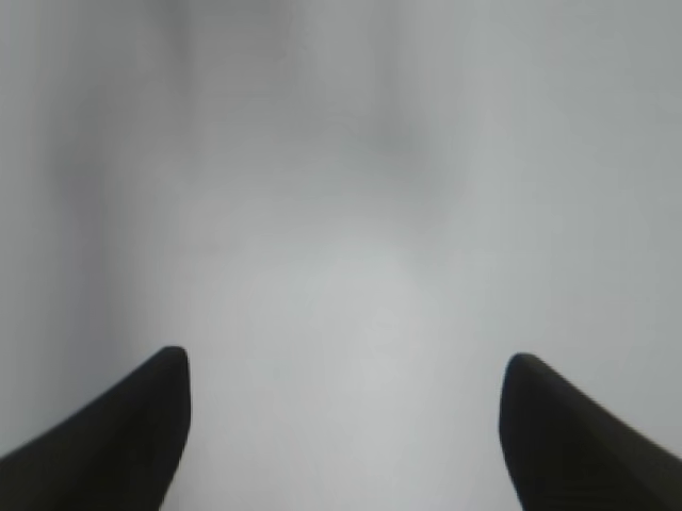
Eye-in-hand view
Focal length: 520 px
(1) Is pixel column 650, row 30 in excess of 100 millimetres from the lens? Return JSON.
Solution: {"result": true}
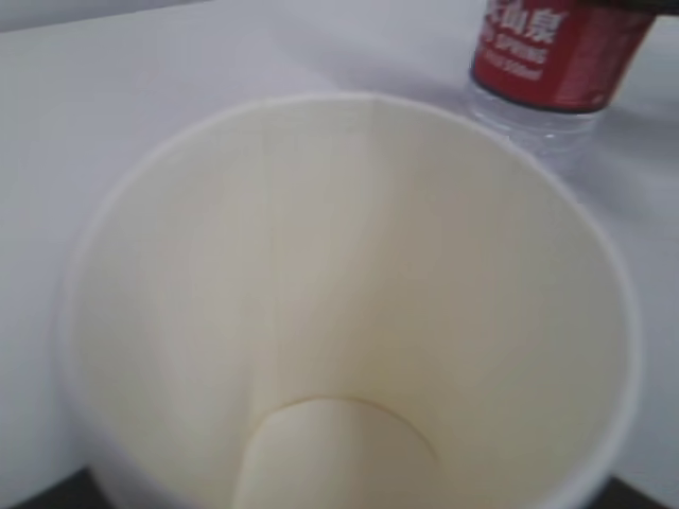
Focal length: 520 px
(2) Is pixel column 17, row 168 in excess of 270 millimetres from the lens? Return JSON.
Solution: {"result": false}
